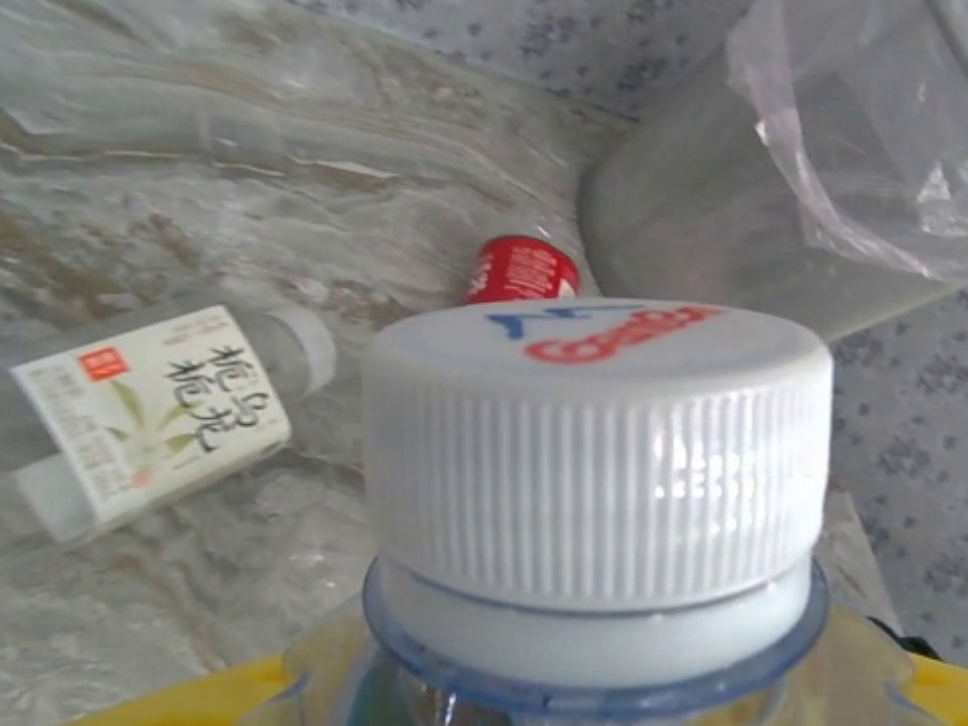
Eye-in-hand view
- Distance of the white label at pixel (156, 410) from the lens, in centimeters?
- about 28.1 centimeters
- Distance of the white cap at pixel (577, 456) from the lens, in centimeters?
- about 6.1 centimeters
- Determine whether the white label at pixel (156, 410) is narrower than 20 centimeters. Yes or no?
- yes
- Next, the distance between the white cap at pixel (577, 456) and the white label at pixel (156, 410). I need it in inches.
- about 10.5 inches
